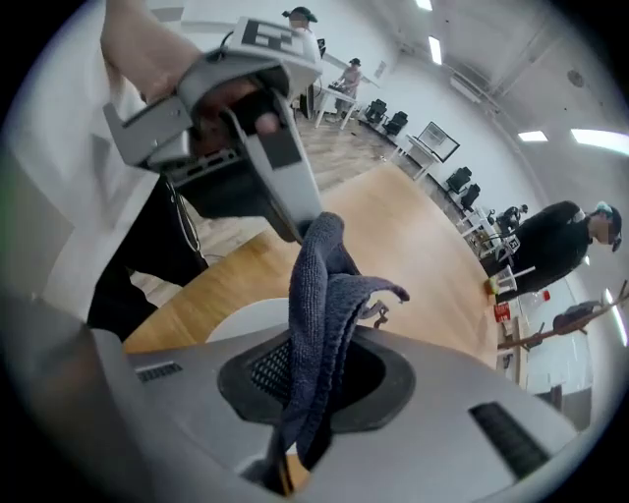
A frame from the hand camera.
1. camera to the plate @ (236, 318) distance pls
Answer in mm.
Roughly 114 mm from the viewpoint.
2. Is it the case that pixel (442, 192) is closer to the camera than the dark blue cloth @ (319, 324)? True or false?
False
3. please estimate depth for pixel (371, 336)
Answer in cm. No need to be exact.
The depth is 8 cm.
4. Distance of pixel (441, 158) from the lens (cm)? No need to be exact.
It's 200 cm away.
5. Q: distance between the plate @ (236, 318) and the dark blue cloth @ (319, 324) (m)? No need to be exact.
They're about 0.08 m apart.
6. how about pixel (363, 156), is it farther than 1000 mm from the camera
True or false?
True
